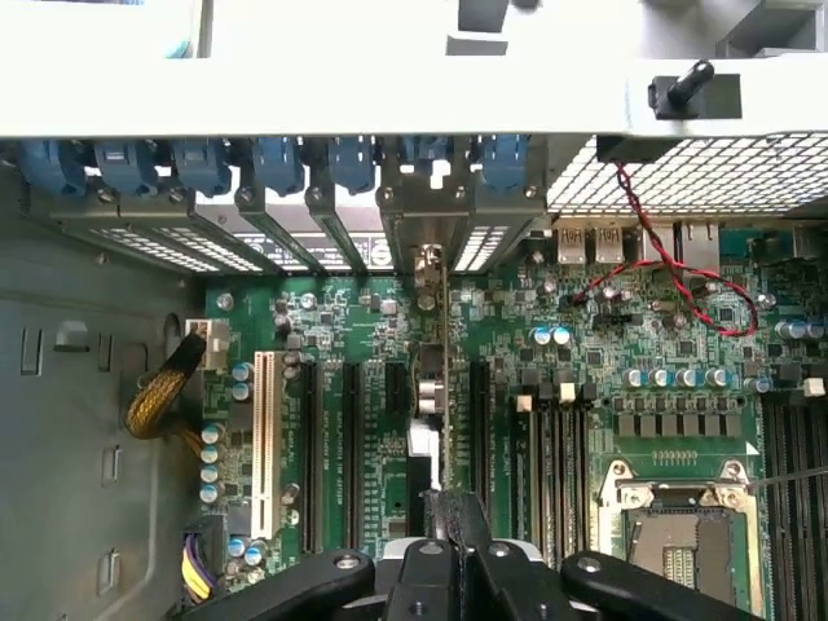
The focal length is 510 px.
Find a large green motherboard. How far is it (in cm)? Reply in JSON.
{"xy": [616, 466], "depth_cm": 24.6}
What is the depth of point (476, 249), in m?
0.195
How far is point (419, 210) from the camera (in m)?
0.147
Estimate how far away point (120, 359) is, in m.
0.197
